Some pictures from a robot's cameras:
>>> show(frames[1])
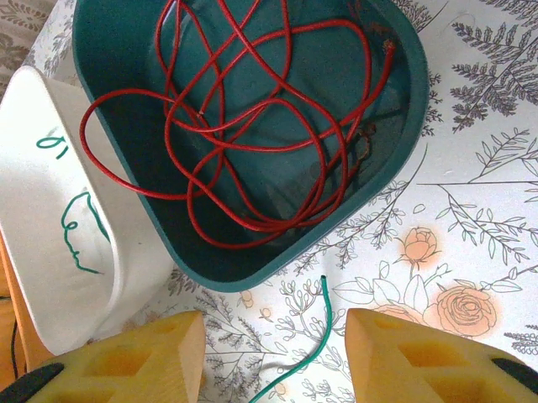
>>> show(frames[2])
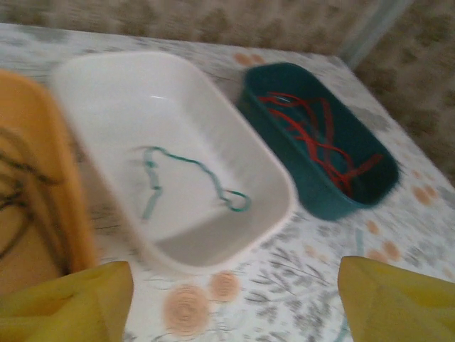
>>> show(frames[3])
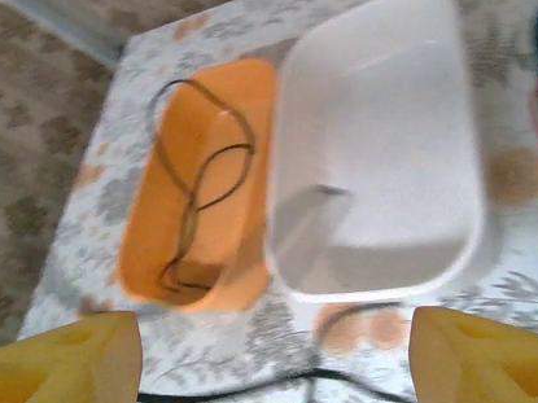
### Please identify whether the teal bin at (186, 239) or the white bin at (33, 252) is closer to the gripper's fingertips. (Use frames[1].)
teal bin

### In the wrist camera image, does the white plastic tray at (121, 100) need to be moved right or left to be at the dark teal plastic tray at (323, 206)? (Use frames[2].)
right

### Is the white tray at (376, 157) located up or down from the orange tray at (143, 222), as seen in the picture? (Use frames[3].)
up

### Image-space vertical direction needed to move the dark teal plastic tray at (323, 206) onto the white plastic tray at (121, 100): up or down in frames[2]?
up

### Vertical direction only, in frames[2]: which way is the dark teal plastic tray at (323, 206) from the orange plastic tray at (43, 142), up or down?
down

